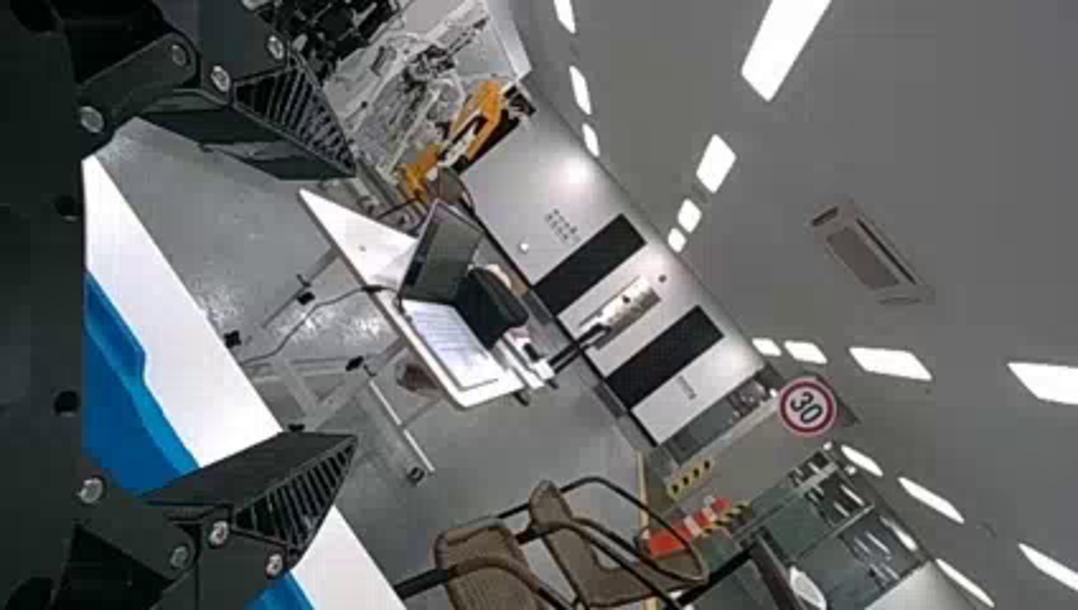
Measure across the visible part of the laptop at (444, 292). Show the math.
True size ≈ 38.7 cm
Edges: (432, 210), (459, 386)
Size in pixels = sqrt((459 - 432)^2 + (386 - 210)^2) = 178 px
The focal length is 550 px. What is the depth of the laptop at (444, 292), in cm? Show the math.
Depth = focal length * true size / size in pixels = 550 * 38.7 / 178 = 119.6 cm
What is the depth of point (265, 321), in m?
1.306
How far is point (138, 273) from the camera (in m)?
0.468
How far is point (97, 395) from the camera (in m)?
0.291
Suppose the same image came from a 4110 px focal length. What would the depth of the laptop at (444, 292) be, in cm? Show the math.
Depth = focal length * true size / size in pixels = 4110 * 38.7 / 178 = 893.6 cm
